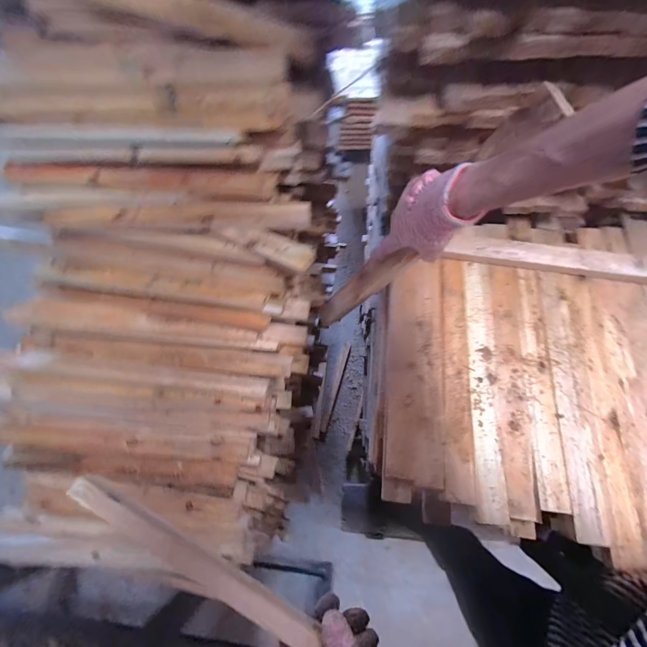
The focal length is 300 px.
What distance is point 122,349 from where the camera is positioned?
0.635 m

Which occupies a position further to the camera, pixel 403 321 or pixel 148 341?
pixel 148 341

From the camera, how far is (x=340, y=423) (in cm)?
161.1

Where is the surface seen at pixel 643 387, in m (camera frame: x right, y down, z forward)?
(0.488, 0.097, 0.459)

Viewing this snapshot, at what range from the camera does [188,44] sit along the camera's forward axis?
0.467 m

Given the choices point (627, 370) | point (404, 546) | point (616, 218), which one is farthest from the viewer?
point (404, 546)

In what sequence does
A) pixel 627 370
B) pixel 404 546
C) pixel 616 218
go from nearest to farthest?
pixel 627 370 → pixel 616 218 → pixel 404 546

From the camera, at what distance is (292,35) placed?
0.455 m

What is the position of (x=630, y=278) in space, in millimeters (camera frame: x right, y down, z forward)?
(516, -75, 504)

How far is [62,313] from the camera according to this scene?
618 millimetres

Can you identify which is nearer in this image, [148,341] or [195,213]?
[195,213]

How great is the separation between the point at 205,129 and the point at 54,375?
0.559 m

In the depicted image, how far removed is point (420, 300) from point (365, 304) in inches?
48.28

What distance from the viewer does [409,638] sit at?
1324mm

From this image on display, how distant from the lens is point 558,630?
1.237ft

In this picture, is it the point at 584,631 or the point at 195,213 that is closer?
the point at 584,631

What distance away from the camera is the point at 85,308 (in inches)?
24.77

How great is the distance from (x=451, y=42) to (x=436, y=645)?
2.025 metres

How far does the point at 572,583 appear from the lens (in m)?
0.427

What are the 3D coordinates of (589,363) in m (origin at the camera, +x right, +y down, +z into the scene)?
(0.421, 0.063, 0.477)

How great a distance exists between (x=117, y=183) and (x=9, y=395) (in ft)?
1.522

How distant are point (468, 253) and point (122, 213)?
2.074ft

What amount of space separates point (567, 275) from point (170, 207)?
0.708 metres
